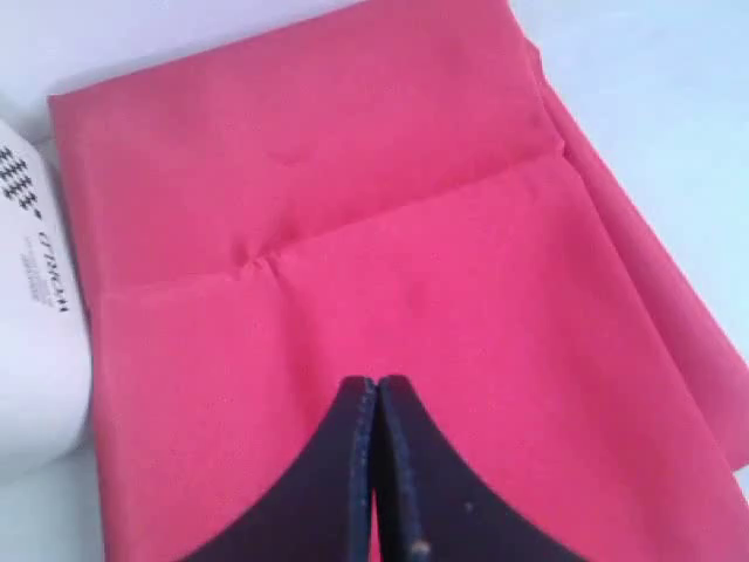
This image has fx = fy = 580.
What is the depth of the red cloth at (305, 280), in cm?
33.4
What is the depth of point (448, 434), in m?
0.323
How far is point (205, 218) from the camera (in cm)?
37.1
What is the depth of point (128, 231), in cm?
36.2
